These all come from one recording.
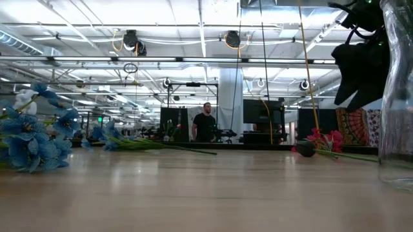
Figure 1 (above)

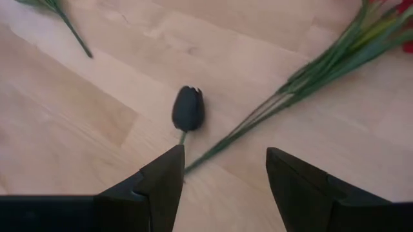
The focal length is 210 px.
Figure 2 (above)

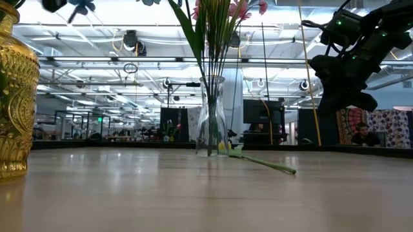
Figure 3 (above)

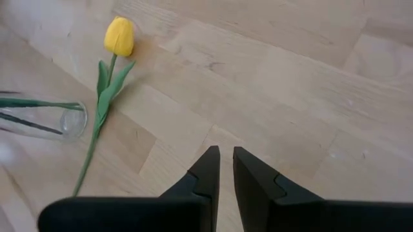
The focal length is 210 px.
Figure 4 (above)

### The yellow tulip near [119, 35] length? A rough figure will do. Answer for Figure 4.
Somewhere around 45 mm.

